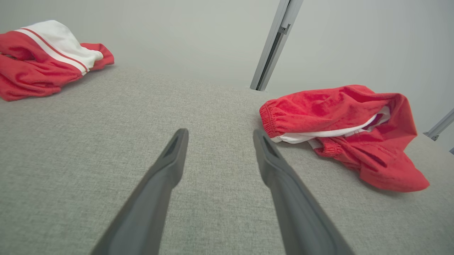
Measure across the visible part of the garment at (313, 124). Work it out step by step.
Actual size ≈ 19.5 cm
Edges: (259, 112), (407, 145)
Size in the image = sqrt((407 - 259)^2 + (145 - 112)^2) = 152 px
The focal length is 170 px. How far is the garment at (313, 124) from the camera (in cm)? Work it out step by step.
Depth = focal length * actual size / size in the image = 170 * 19.5 / 152 = 21.8 cm
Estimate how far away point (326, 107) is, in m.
0.244
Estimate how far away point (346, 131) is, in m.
0.223
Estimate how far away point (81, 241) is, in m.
0.121
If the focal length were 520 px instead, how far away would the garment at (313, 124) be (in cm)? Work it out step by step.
Depth = focal length * actual size / size in the image = 520 * 19.5 / 152 = 66.7 cm
